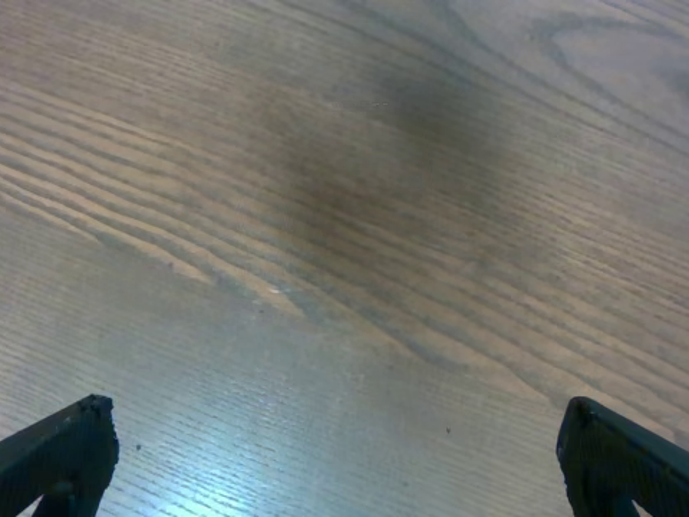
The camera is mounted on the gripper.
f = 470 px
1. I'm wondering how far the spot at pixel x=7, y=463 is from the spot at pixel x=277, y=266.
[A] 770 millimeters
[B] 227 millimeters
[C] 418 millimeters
B
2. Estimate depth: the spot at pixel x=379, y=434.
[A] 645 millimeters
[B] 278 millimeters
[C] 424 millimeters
B
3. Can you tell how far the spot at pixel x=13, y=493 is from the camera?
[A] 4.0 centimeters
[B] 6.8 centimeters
B
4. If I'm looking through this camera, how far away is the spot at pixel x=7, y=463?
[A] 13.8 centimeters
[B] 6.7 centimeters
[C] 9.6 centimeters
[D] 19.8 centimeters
B
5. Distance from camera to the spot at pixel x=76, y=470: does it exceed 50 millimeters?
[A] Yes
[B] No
A
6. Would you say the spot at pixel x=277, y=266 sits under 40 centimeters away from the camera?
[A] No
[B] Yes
B
